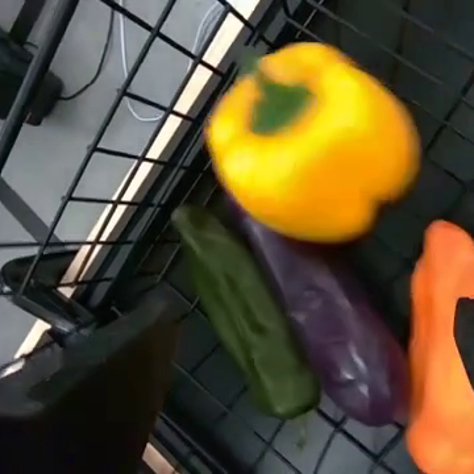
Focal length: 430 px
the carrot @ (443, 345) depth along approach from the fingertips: 0.060 m
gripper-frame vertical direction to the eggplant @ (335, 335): down
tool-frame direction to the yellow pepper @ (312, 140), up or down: up
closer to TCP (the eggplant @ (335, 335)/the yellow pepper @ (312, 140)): the yellow pepper
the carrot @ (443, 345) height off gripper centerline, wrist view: down 0.049 m
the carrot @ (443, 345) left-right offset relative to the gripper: right 0.060 m
